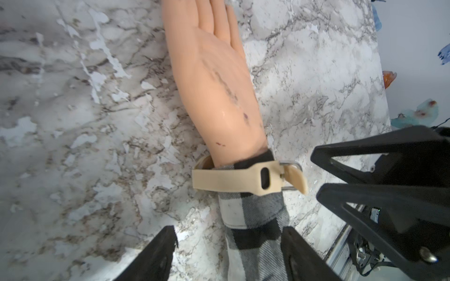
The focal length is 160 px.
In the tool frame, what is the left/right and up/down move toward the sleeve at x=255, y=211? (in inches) 0.8 inches to the right, then 0.0 inches up
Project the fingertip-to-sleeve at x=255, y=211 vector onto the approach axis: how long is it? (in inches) 0.5 inches
